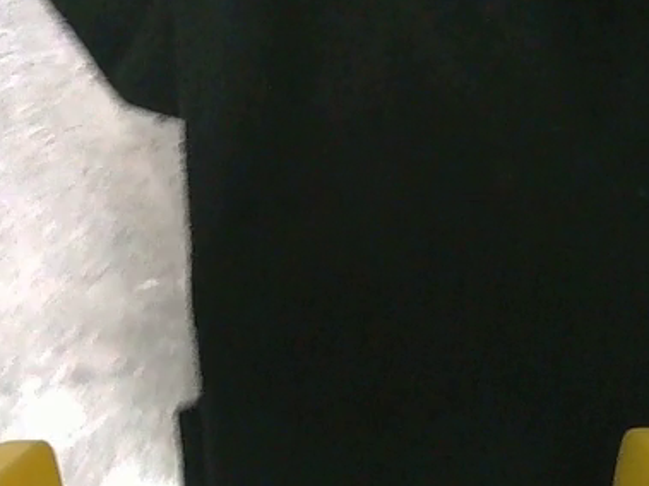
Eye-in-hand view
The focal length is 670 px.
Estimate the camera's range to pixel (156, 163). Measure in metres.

0.145

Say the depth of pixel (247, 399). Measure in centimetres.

13.4

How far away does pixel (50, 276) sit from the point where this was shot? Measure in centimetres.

14.6

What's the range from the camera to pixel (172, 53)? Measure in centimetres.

14.4

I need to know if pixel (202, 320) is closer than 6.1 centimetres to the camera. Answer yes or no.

No

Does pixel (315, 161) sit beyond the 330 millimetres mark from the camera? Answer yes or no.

No

